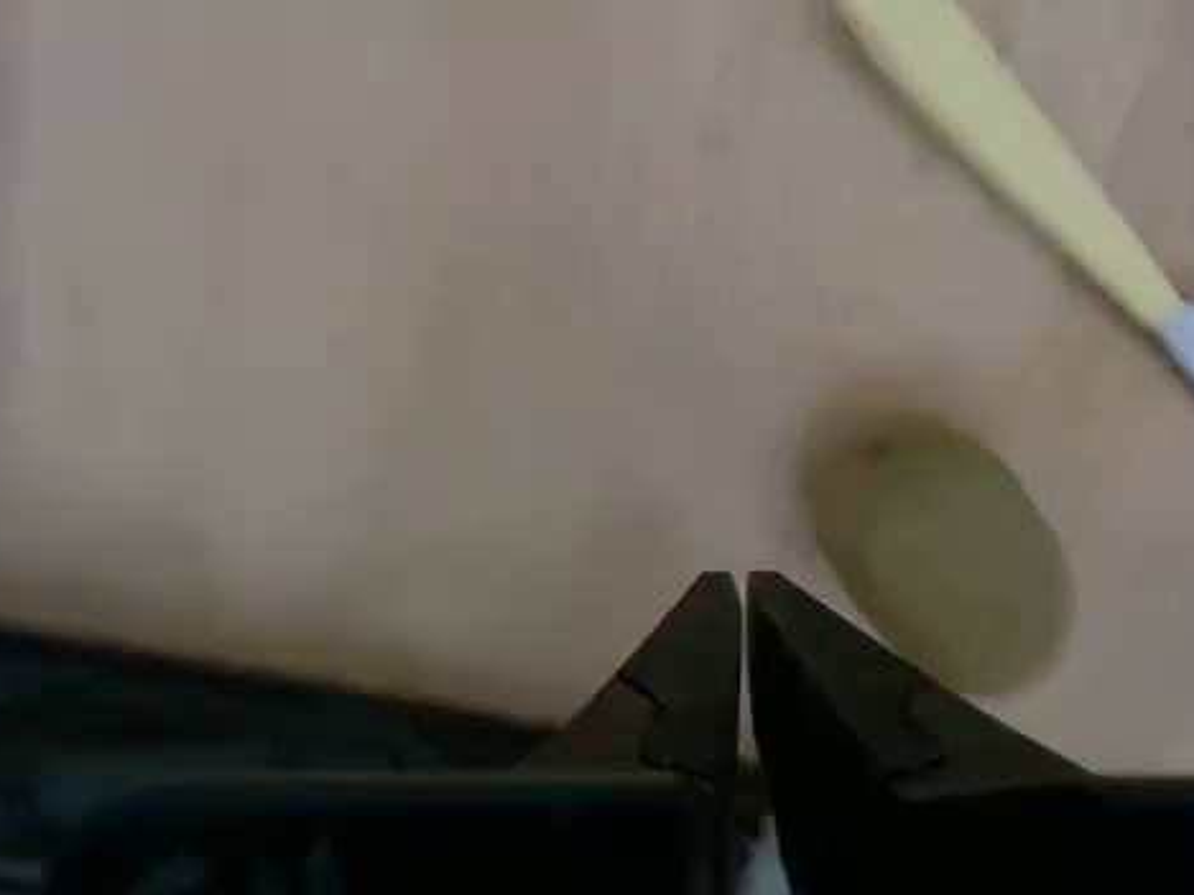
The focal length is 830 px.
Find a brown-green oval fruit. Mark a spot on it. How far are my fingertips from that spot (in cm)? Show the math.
Where the fingertips would meet: pixel (737, 606), depth ≈ 10.9 cm
Brown-green oval fruit: pixel (940, 544), depth ≈ 18.5 cm
Ahead = object depth - fingertip depth = 18.5 - 10.9 = 7.6 cm
Right of the fingertips ≈ 5.3 cm
Down from the fingertips ≈ -0.1 cm
Distance = √(ahead² + right² + down²) = √(7.6² + 5.3² + (-0.1)²) = 9.3 cm
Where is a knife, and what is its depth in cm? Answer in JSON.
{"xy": [922, 39], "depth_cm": 17.3}
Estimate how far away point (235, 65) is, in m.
0.174
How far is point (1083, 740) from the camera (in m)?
0.246
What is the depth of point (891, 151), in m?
0.189
